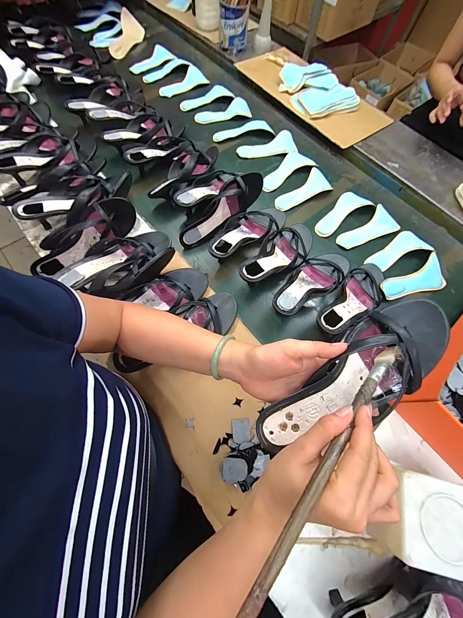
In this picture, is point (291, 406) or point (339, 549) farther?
point (339, 549)

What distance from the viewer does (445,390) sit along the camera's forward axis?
41.1 centimetres

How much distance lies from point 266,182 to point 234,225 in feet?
0.624

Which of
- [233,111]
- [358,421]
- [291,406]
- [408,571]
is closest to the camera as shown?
[358,421]

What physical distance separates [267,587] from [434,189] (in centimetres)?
92.7

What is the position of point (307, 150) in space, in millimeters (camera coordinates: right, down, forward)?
(236, -486, 755)

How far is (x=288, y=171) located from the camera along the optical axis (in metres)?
0.704

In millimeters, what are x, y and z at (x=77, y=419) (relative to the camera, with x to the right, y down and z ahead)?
(-129, 92, 205)

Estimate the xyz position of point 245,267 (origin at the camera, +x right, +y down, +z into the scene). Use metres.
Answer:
(0.028, -0.087, 0.509)

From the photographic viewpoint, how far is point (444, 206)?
0.679 m

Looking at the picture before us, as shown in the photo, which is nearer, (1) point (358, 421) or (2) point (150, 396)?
(1) point (358, 421)

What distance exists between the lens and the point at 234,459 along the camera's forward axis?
1.279ft

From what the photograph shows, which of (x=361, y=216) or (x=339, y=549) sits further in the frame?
(x=361, y=216)

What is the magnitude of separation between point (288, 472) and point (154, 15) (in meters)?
1.655

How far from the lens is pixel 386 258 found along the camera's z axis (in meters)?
0.600

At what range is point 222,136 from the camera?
2.456 ft

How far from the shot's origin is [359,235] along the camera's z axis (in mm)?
628

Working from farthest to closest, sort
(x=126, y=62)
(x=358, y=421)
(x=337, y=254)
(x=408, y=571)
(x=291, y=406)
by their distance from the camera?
(x=126, y=62), (x=337, y=254), (x=408, y=571), (x=291, y=406), (x=358, y=421)

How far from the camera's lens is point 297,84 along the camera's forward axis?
0.806 meters

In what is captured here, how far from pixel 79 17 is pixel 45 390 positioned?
1559mm

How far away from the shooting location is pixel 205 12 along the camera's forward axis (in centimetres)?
91.4

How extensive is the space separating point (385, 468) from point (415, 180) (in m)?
0.809

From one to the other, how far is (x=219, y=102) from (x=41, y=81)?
22.38 inches
